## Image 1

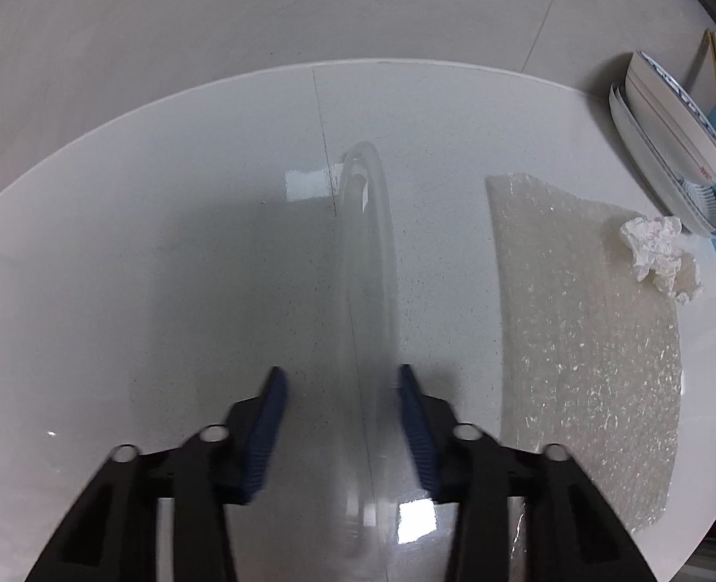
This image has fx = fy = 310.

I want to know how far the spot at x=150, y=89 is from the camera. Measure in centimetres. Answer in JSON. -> {"result_cm": 16.6}
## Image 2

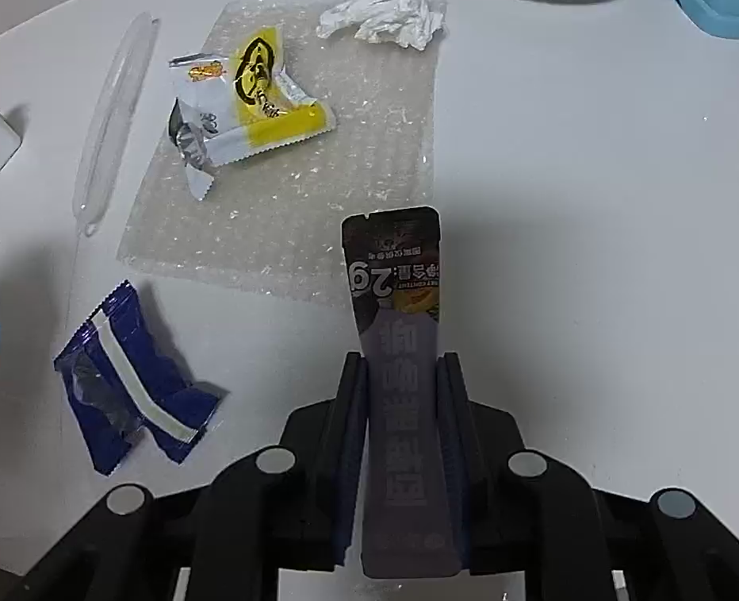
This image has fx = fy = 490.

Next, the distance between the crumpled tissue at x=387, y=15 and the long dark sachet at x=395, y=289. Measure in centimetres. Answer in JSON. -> {"result_cm": 21.5}
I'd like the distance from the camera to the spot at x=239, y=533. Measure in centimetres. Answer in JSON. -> {"result_cm": 6.2}
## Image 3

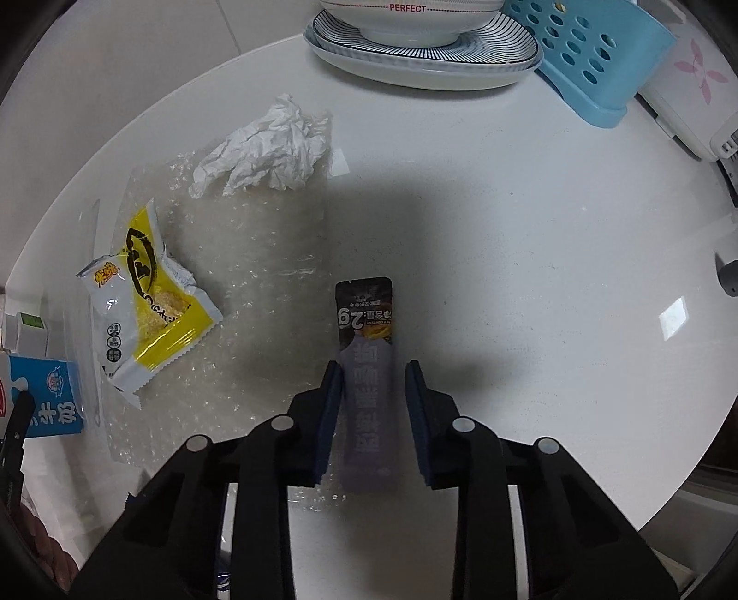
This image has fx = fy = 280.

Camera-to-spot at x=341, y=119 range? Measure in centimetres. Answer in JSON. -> {"result_cm": 15.9}
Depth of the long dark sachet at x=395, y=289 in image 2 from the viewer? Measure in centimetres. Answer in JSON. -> {"result_cm": 12.9}
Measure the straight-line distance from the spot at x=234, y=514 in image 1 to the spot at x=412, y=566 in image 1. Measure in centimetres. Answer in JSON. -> {"result_cm": 8.4}
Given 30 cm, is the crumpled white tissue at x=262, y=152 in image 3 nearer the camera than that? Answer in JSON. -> {"result": true}
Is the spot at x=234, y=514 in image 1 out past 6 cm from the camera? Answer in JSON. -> {"result": true}
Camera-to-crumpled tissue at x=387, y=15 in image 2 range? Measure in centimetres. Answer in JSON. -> {"result_cm": 26.2}
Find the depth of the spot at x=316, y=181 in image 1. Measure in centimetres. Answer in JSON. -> {"result_cm": 15.4}
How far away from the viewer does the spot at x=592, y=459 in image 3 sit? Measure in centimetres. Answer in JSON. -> {"result_cm": 11.2}
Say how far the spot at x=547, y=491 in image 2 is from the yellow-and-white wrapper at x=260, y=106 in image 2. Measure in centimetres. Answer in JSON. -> {"result_cm": 26.5}
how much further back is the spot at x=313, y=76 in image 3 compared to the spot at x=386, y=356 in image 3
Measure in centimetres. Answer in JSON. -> {"result_cm": 4.6}
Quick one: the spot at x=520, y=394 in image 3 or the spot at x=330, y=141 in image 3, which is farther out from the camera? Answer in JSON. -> {"result": "spot at x=330, y=141 in image 3"}
